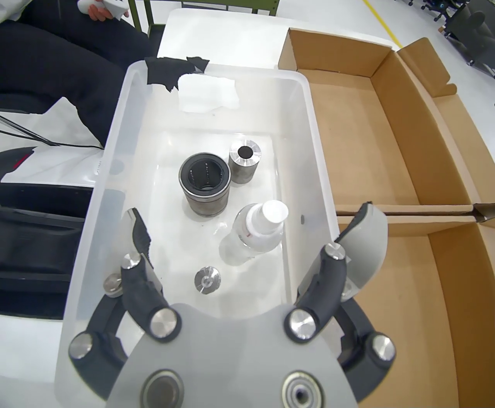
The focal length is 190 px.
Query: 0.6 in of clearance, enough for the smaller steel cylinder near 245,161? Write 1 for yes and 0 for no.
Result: 0
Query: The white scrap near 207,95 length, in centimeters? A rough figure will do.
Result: About 7 cm, I think.
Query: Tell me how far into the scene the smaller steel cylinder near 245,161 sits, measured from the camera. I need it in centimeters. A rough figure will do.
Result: 21 cm or so.
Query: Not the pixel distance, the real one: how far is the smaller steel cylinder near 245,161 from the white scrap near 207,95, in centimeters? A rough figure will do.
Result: roughly 10 cm
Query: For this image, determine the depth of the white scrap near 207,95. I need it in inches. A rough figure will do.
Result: Roughly 9 in from the viewpoint.
